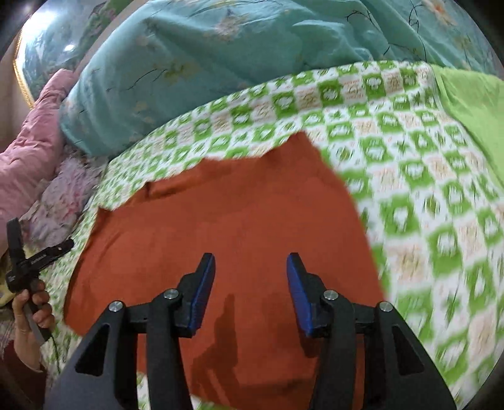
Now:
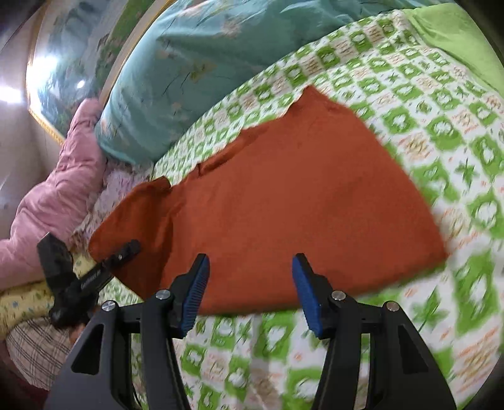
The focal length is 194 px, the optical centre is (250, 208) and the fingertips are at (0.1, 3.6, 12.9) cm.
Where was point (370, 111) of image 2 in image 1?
[367, 188]
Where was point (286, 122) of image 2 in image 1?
[259, 171]
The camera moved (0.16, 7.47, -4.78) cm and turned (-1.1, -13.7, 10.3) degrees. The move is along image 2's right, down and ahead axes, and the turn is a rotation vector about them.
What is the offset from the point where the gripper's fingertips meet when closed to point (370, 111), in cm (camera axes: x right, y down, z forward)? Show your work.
In image 1: (367, 188)
Lens distortion: too large to triangulate
Depth: about 18.9 cm
Right of the camera: about 15.2 cm
Down from the camera: about -12.3 cm
From the fingertips = (right, down, depth) - fingertips = (15.2, -12.3, 18.9) - (0.1, 3.6, 12.9) = (15.1, -15.9, 6.0) cm
Between the fingers? no
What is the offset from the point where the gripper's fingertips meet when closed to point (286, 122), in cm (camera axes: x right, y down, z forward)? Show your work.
In image 1: (259, 171)
Lens distortion: too large to triangulate
Depth: about 27.3 cm
Right of the camera: about 5.5 cm
Down from the camera: about -13.1 cm
From the fingertips = (right, down, depth) - fingertips = (5.5, -13.1, 27.3) - (0.1, 3.6, 12.9) = (5.4, -16.7, 14.4) cm
Between the fingers? no
